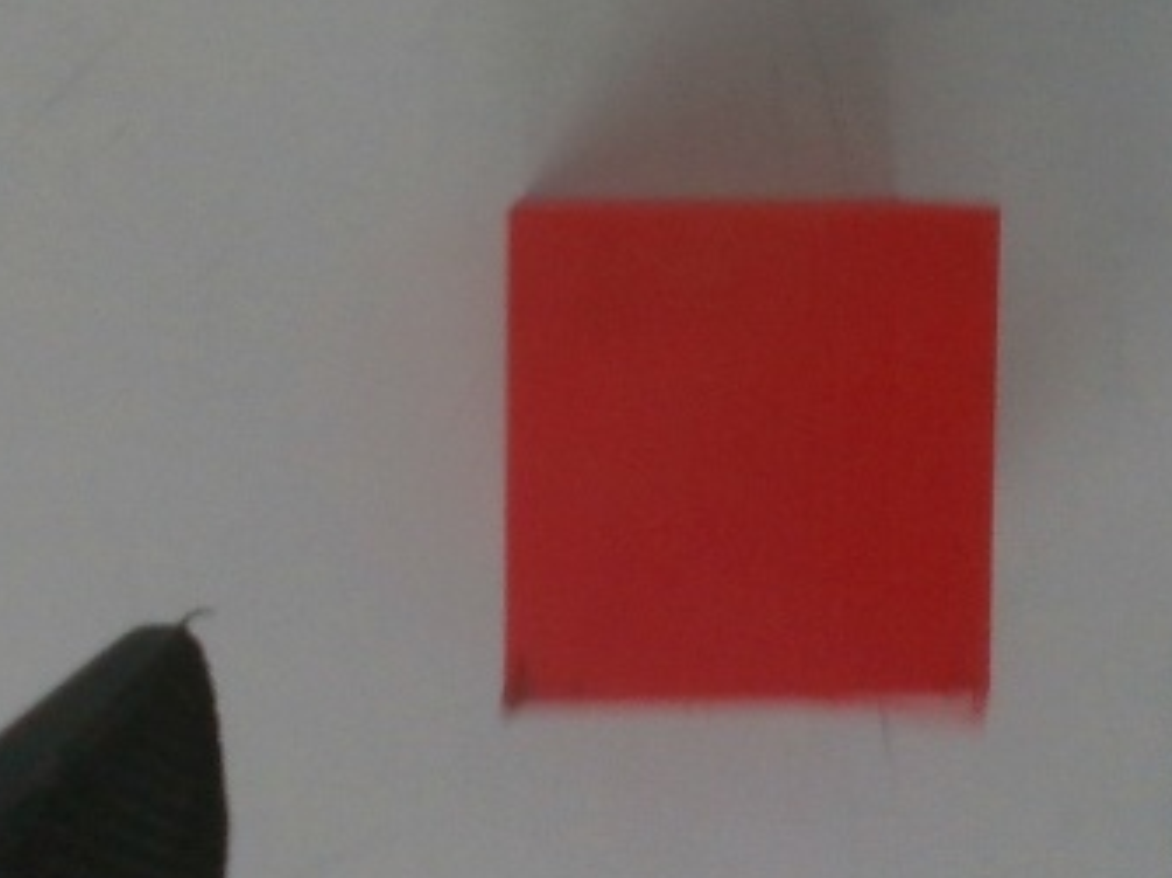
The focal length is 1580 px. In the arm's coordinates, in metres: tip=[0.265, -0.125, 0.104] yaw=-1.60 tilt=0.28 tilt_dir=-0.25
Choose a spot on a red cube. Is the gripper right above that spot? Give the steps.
Red cube: pixel (750, 459)
Spot straight below the gripper: (687, 585)
Gap right in the image ≈ 0.007 m
Gap up in the image ≈ 0.011 m
Image right, in the arm's axes = (cos(yaw), sin(yaw)) = (cos(-1.60), sin(-1.60)) = (-0.029, -1.000)
Image up, in the arm's axes = (-sin(yaw), cos(yaw)) = (1.000, -0.029)
Move = gap right × image right + gap up × image up = 0.007 × (-0.029, -1.000) + 0.011 × (1.000, -0.029) = (0.011, -0.007) m
New position = tip + move = (0.265, -0.125) + (0.011, -0.007) = (0.276, -0.132) m
Length of the move = √(0.011² + (-0.007)²) = 0.013 m
Lined up (within 0.02 m)? 0.013 < 0.02, so yes
